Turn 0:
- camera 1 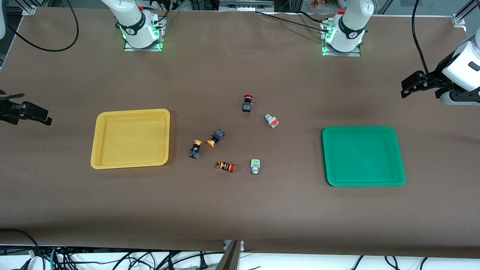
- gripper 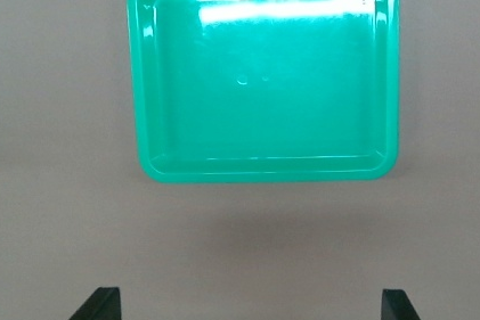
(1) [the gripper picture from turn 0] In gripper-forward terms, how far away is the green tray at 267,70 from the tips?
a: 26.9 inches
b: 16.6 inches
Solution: b
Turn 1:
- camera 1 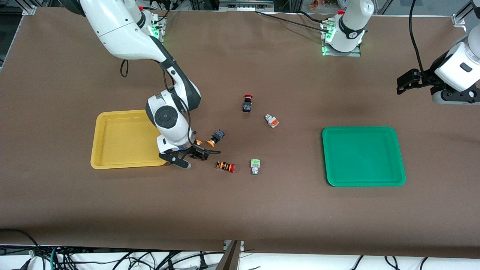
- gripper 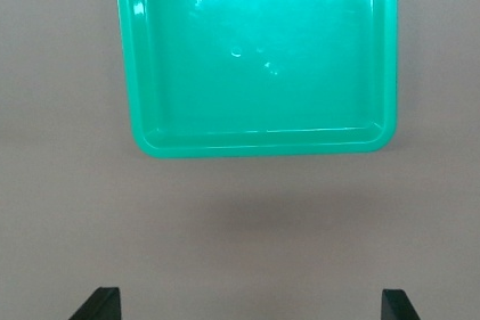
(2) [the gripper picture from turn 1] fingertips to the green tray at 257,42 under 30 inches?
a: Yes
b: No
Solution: a
